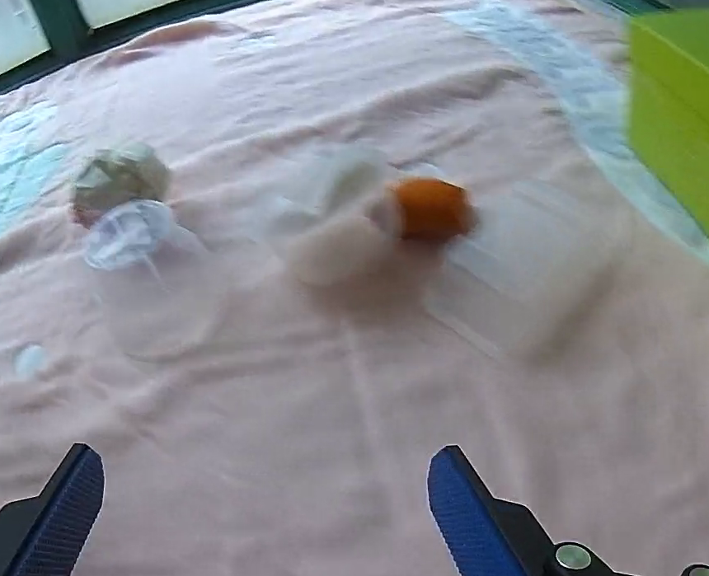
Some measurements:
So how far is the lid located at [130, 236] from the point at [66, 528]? 14.8 cm
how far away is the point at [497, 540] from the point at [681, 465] 12.8 cm
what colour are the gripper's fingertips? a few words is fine blue with black edges
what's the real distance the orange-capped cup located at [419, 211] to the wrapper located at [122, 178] 14.5 cm
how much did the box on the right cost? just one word unknown
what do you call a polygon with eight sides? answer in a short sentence a polygon with eight sides is called an octagon.
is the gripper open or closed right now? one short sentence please the gripper is open.
